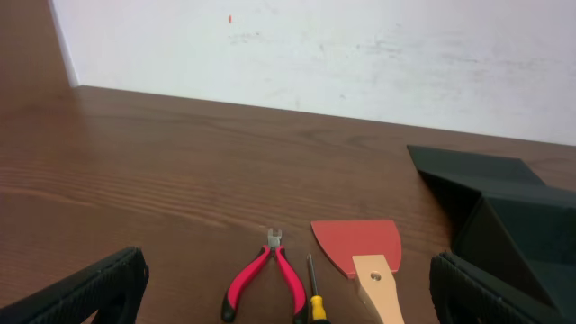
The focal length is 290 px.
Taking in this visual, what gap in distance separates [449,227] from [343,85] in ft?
1.092

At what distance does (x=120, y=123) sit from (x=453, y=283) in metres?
0.581

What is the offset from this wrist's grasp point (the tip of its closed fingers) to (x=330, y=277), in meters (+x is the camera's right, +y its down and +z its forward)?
(0.040, 0.079, 0.190)

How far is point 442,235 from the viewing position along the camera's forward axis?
34.5 centimetres

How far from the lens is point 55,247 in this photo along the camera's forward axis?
293 millimetres

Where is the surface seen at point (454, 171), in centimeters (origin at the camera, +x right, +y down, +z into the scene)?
(25.8, 1.4, 46.0)

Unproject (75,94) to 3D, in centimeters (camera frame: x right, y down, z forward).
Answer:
(-46.9, -14.7, 62.8)

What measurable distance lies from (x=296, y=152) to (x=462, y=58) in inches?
13.53

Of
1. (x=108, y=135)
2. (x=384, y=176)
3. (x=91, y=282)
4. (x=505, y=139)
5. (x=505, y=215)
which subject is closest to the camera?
(x=91, y=282)

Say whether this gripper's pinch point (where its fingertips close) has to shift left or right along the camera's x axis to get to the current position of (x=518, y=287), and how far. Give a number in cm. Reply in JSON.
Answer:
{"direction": "right", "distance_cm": 17.4}

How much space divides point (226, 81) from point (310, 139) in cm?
23.9

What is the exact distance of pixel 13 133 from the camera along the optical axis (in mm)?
478

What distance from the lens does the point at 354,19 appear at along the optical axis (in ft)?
1.686

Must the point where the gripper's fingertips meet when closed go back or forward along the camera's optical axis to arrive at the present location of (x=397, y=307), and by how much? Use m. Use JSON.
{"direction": "forward", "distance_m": 0.150}

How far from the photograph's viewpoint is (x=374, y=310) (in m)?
0.246

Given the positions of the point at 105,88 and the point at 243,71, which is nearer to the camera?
the point at 243,71

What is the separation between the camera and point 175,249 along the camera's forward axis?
30.1 centimetres

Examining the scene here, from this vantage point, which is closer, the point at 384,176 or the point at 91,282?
the point at 91,282

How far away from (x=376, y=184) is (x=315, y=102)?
0.253 metres

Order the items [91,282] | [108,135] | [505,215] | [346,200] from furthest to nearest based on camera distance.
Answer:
[108,135] > [346,200] > [505,215] > [91,282]

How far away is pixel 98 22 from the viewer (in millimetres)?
609

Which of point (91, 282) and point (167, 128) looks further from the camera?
point (167, 128)

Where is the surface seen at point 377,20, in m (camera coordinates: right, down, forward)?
(0.152, -0.249, 0.508)

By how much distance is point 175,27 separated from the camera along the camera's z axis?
1.924 ft

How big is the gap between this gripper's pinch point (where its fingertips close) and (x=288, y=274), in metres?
0.191

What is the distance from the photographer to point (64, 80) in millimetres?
653

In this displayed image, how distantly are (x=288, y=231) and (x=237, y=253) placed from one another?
6.3 centimetres
